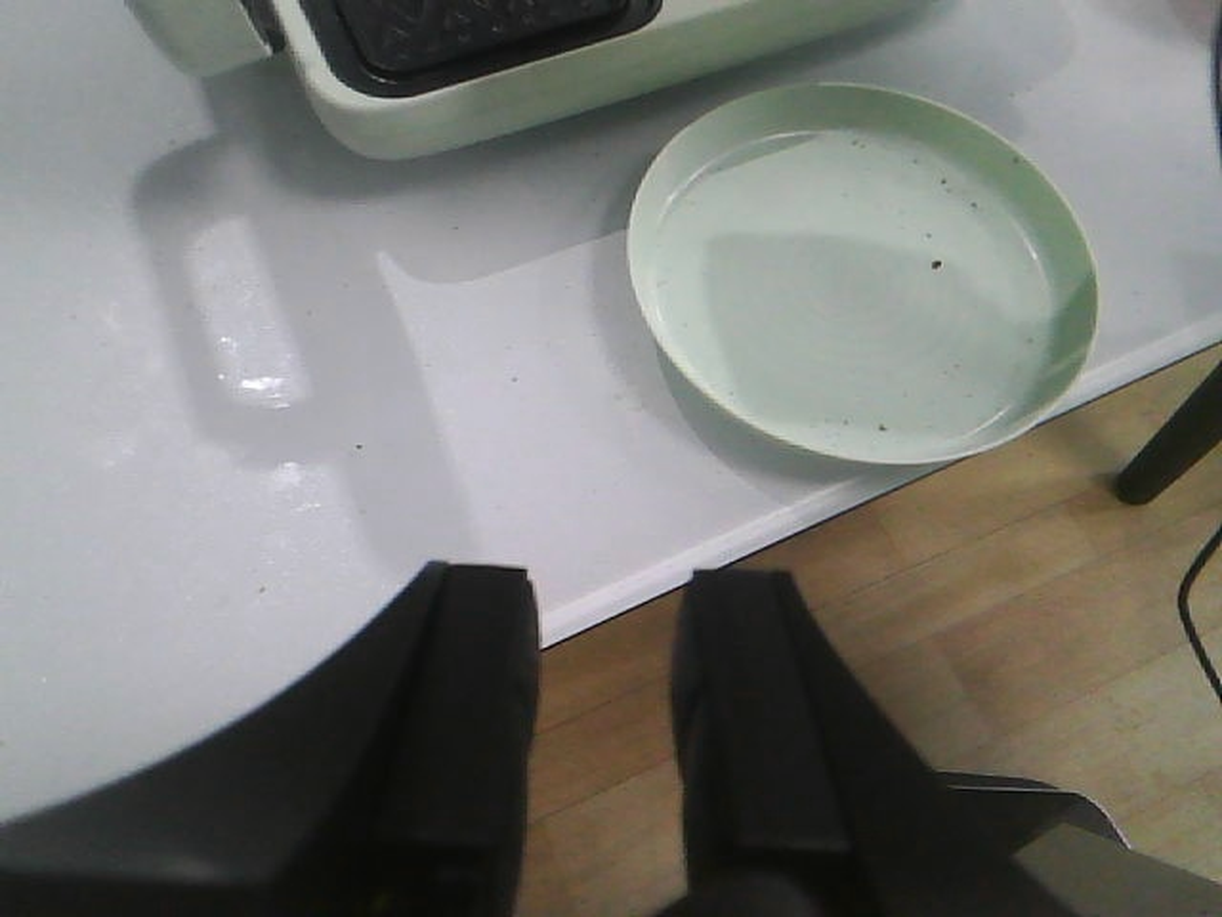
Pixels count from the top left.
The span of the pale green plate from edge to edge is 18 cm.
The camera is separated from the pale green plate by 38 cm.
